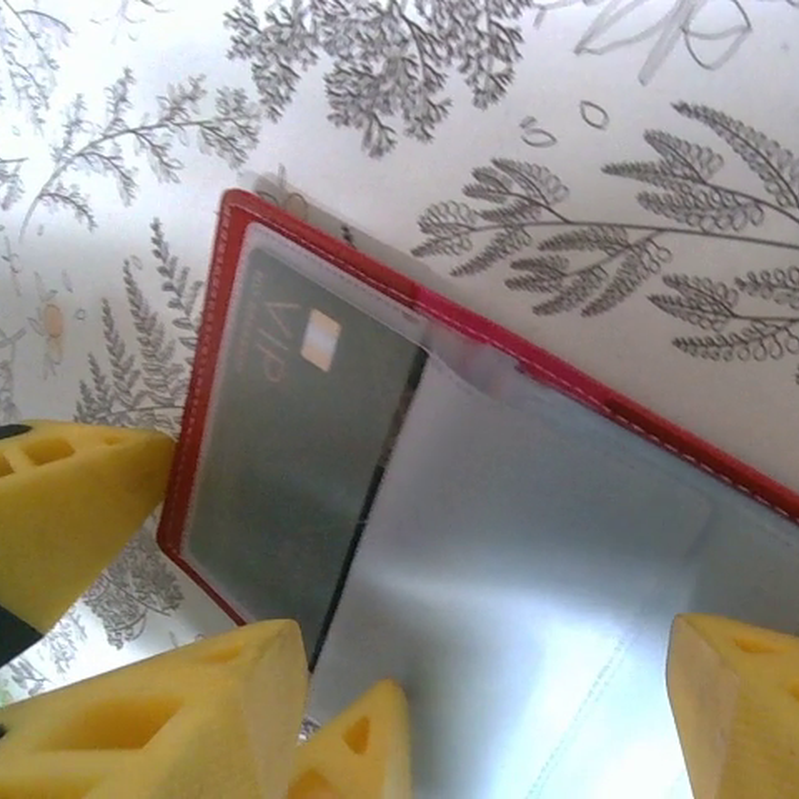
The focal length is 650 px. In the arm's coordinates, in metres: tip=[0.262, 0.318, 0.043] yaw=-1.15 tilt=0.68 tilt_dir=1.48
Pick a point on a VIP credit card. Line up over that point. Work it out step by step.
VIP credit card: at (317, 382)
Where the gripper would land: (569, 586)
Error right in the image ≈ -0.061 m
Error up in the image ≈ 0.034 m
Image right, in the arm's axes = (cos(yaw), sin(yaw)) = (cos(-1.15), sin(-1.15)) = (0.408, -0.913)
Image up, in the arm's axes = (-sin(yaw), cos(yaw)) = (0.913, 0.408)
Move = error right * image right + error up * image up = -0.061 * (0.408, -0.913) + 0.034 * (0.913, 0.408) = (0.006, 0.070) m
Target = tip + move = (0.262, 0.318) + (0.006, 0.070) = (0.268, 0.388) m
Distance to move = sqrt(0.006^2 + 0.070^2) = 0.070 m
Lined up already (within 0.02 m)? 0.070 >= 0.02, so no
